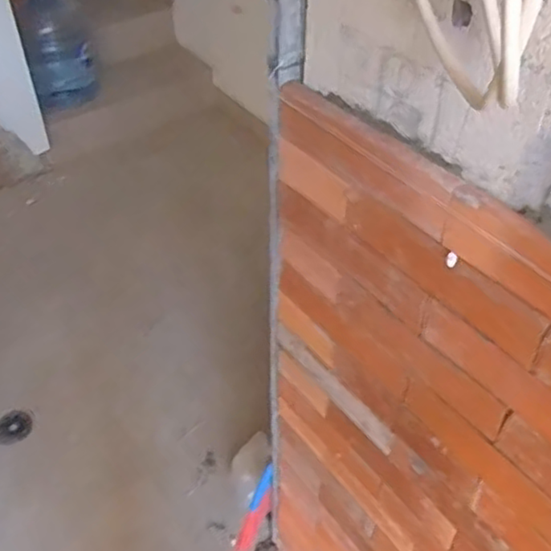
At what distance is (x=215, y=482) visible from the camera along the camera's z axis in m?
1.604

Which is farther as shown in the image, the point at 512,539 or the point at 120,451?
the point at 120,451

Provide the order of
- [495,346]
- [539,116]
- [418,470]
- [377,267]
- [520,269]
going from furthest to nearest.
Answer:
[418,470] → [377,267] → [495,346] → [520,269] → [539,116]

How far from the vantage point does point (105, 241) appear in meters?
2.104

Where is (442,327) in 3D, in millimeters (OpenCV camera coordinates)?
(166, 50, 640)

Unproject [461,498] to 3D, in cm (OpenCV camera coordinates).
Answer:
(21.6, 25.7, 75.5)

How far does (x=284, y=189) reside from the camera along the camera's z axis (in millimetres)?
783

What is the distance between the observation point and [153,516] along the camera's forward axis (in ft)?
5.161

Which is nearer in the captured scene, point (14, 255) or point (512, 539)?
point (512, 539)

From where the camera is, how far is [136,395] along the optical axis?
1838 millimetres

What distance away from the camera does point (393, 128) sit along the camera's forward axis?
23.15 inches

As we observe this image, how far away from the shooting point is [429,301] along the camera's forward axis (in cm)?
64.1

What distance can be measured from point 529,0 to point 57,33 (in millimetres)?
2393

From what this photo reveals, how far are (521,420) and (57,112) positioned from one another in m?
2.354

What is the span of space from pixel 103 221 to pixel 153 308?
35.6 centimetres

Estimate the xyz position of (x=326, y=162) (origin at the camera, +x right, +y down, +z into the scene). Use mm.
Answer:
(53, -118, 662)

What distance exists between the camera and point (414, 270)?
0.634m

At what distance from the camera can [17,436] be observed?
5.496ft

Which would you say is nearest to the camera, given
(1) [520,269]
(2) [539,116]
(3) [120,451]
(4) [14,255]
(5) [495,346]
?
(2) [539,116]

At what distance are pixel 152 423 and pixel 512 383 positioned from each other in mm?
1313

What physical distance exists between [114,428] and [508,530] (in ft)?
4.186

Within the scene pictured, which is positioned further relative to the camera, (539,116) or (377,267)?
(377,267)

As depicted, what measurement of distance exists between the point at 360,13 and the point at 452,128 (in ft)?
0.447
